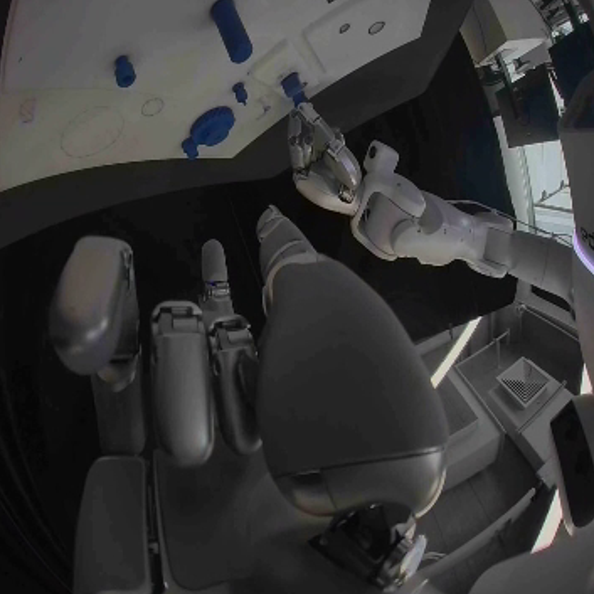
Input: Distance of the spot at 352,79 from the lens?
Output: It's about 0.323 m away.
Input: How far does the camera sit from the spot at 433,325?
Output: I'd estimate 1.337 m.
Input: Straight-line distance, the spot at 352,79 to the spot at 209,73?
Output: Straight line: 0.276 m.
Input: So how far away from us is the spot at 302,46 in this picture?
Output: Somewhere near 0.189 m.
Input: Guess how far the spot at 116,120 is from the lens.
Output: Close to 0.143 m.
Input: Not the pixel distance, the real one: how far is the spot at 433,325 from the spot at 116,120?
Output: That's roughly 1.622 m.
